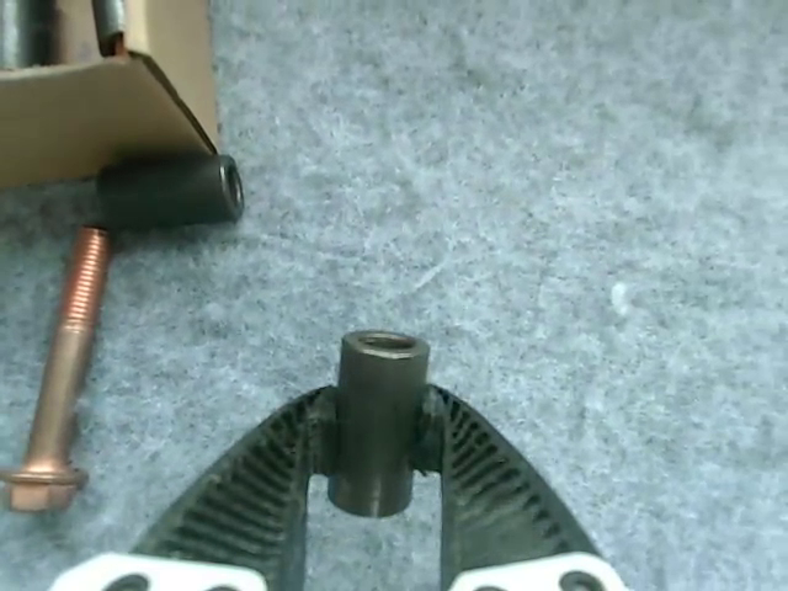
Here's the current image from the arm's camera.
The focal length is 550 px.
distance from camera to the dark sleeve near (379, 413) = 0.110 metres.
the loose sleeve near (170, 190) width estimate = 0.020 metres.
